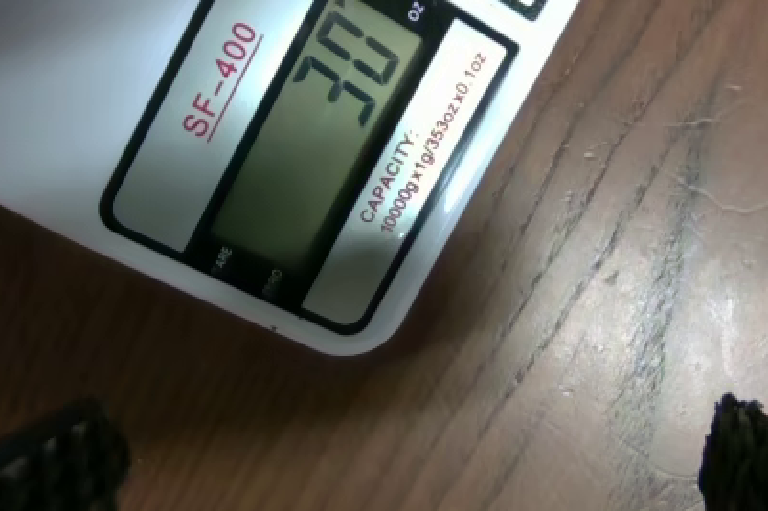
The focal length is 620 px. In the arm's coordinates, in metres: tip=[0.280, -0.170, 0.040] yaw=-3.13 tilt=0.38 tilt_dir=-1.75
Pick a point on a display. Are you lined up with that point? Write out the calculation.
Display: at (320, 127)
Where the gripper would land: (399, 348)
Error right in the image ≈ -0.016 m
Error up in the image ≈ 0.049 m
Image right, in the arm's axes = (cos(yaw), sin(yaw)) = (cos(-3.13), sin(-3.13)) = (-1.000, -0.012)
Image up, in the arm's axes = (-sin(yaw), cos(yaw)) = (0.012, -1.000)
Move = error right × image right + error up × image up = -0.016 × (-1.000, -0.012) + 0.049 × (0.012, -1.000) = (0.017, -0.049) m
New position = tip + move = (0.280, -0.170) + (0.017, -0.049) = (0.297, -0.219) m
Distance to move = √(0.017² + (-0.049)²) = 0.052 m
Lined up (within 0.02 m)? 0.052 ≥ 0.02, so no
